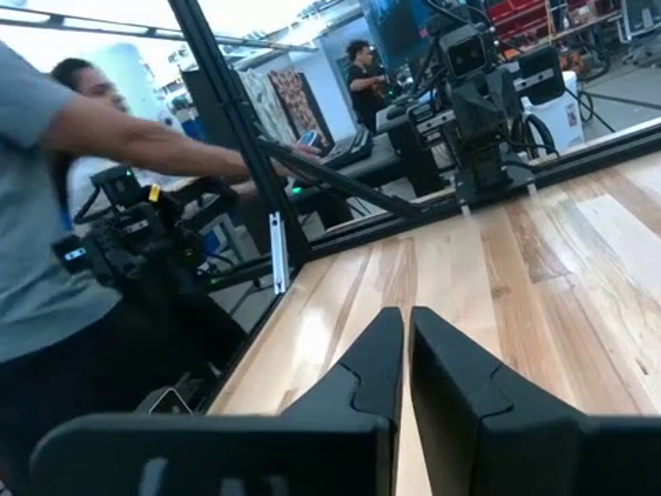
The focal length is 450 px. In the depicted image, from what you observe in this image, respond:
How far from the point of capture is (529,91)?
544 millimetres

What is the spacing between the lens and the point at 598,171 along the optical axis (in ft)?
2.136

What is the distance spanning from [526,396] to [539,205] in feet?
2.069

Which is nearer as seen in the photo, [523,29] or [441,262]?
[441,262]

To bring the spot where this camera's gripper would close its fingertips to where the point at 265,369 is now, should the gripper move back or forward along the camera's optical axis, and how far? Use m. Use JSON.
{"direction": "forward", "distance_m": 0.422}

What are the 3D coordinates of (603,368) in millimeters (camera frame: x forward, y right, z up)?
(311, 201, -89)

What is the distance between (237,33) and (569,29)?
12.133 feet

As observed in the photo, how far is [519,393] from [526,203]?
0.655 metres

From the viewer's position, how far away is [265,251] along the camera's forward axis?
919mm

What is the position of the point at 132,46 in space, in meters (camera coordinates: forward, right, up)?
(4.212, -1.786, 1.832)

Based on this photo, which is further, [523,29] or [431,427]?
[523,29]

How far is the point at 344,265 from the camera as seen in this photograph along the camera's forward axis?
74.0 centimetres

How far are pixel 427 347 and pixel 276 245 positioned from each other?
2.341ft

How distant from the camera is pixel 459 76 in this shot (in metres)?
0.587

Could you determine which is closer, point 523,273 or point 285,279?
point 523,273

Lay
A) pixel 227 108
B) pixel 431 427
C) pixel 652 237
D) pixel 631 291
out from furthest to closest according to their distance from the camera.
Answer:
pixel 227 108 → pixel 652 237 → pixel 631 291 → pixel 431 427

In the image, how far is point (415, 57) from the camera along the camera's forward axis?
1.263 m

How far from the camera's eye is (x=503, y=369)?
70mm

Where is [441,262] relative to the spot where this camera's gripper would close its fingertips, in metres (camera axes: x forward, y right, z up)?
(0.484, 0.130, 0.000)

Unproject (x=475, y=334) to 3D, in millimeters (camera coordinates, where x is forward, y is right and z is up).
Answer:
(418, 139, -82)

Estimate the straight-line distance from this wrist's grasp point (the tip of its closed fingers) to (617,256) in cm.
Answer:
42.1

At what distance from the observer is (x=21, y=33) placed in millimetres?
3485

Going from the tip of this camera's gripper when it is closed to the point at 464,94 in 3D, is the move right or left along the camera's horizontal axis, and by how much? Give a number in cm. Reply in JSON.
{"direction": "right", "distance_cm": 15.4}

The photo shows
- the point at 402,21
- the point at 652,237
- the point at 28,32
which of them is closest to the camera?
the point at 652,237

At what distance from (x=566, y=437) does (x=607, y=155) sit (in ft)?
2.456

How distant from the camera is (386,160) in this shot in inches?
44.80

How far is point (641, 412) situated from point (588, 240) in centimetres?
26.0
